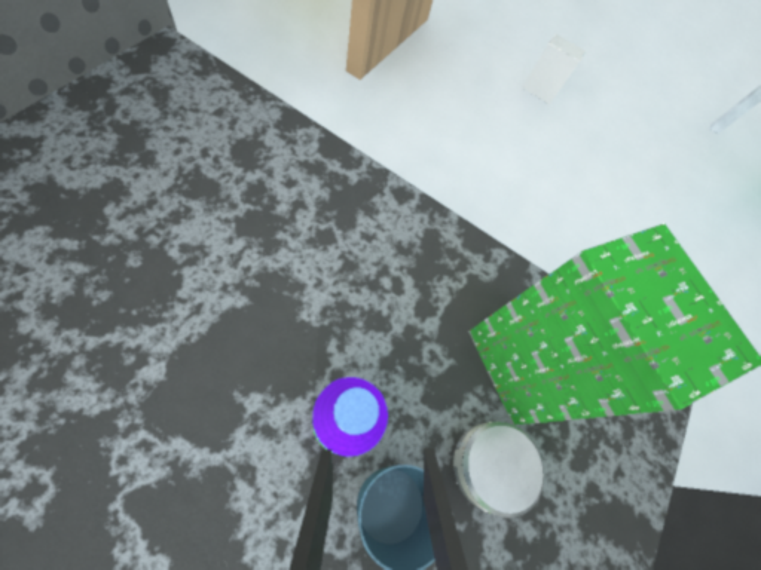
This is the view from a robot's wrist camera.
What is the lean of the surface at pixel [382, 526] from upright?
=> 90°.
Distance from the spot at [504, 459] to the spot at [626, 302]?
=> 204 mm.
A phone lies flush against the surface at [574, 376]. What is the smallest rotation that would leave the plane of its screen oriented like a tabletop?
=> 90°.
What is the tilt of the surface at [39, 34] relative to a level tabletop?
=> 90°.
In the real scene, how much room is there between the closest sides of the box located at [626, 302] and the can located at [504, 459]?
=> 9 mm.
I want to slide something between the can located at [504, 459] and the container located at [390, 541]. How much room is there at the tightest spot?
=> 36 mm.
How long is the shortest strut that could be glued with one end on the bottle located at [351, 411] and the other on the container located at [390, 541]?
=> 23 mm.
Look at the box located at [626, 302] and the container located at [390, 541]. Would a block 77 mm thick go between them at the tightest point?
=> Yes.
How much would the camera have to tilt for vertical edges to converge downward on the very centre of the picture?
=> 25°.
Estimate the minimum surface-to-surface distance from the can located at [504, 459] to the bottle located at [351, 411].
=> 93 mm.
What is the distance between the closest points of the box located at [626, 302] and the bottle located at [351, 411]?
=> 147 mm.
